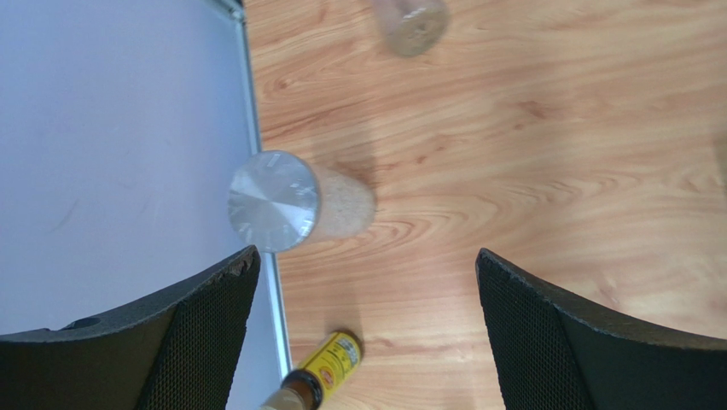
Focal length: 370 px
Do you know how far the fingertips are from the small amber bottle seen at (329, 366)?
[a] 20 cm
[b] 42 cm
a
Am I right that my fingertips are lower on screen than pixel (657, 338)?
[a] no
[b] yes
a
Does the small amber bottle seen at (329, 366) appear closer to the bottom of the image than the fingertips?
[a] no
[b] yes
b
